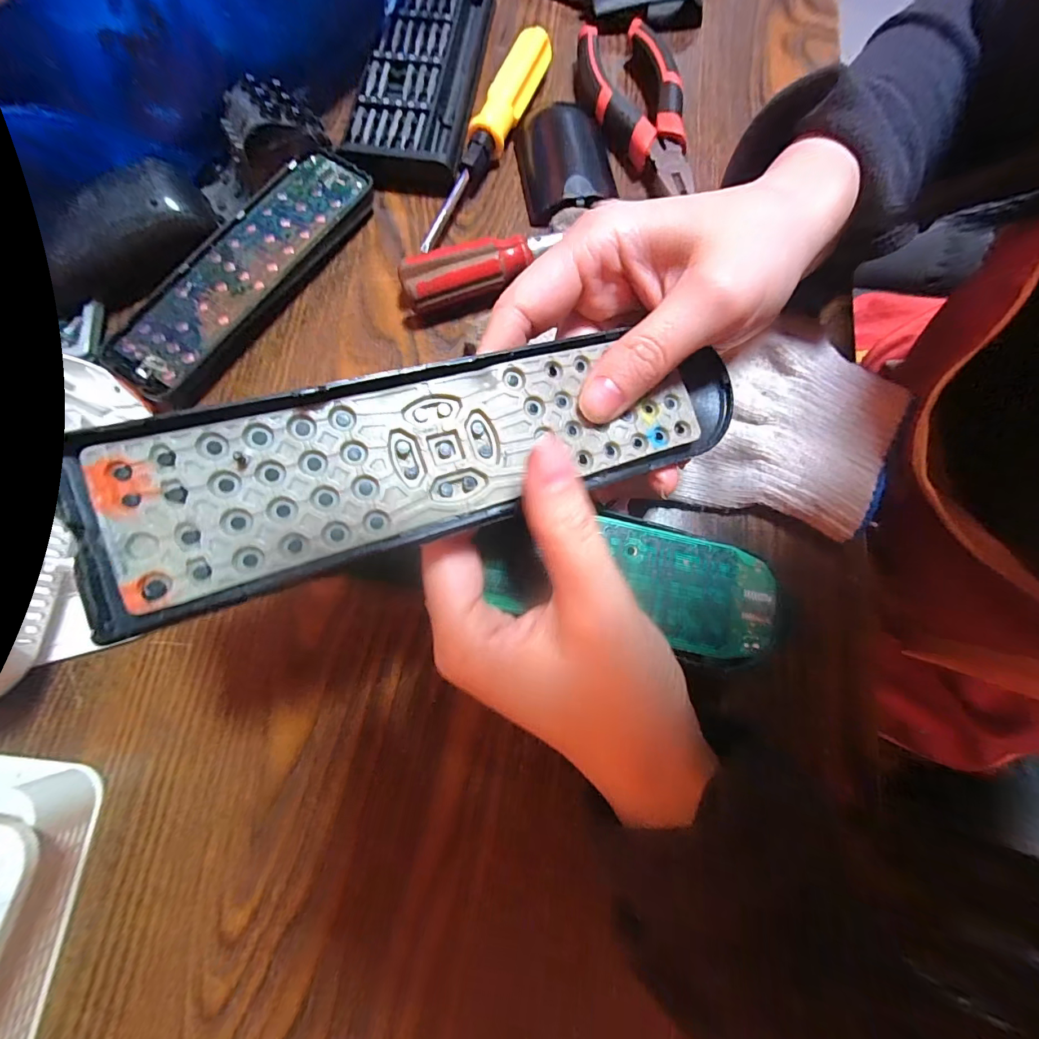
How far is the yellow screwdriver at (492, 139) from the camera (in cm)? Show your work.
Edges: (544, 29), (424, 253)
True size parallel to the image plane ~ 13.8 cm
Size in pixels = sqrt((544 - 424)**2 + (253 - 29)**2) = 254 px
Focal length ~ 440 px
Distance = focal length * true size / size in pixels = 440 * 13.8 / 254 = 23.9 cm
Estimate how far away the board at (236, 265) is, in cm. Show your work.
Edges: (351, 165), (135, 388)
True size parallel to the image plane ~ 15.7 cm
Size in pixels = sqrt((351 - 135)**2 + (388 - 165)**2) = 310 px
Distance = focal length * true size / size in pixels = 440 * 15.7 / 310 = 22.3 cm
